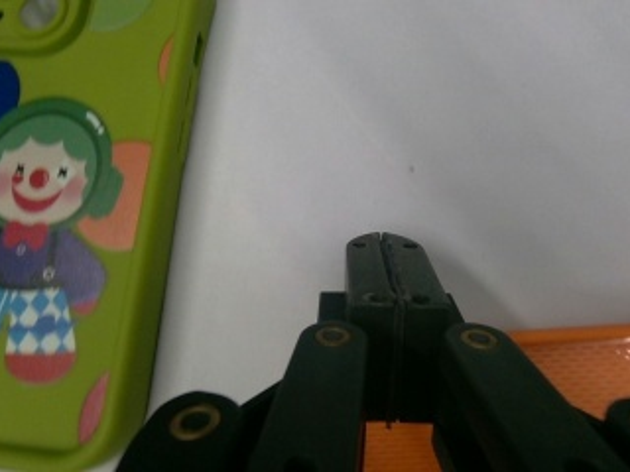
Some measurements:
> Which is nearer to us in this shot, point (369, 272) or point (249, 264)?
Point (369, 272).
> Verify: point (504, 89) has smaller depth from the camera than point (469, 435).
No.
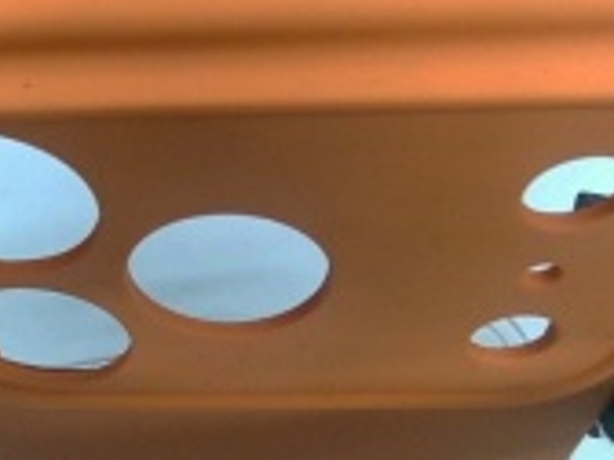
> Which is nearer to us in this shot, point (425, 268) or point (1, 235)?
Point (425, 268).
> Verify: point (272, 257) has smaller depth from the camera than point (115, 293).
No.
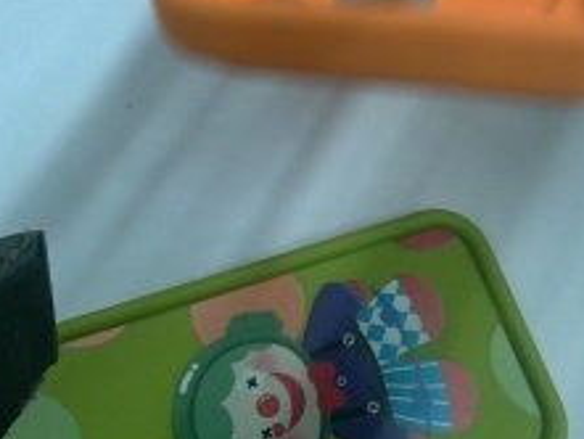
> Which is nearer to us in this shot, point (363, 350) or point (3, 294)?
Point (3, 294).
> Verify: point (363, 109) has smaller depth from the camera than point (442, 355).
No.
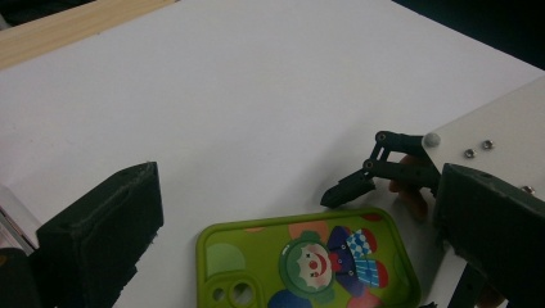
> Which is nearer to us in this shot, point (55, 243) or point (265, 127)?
Point (55, 243).
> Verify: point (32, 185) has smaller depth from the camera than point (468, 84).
Yes.
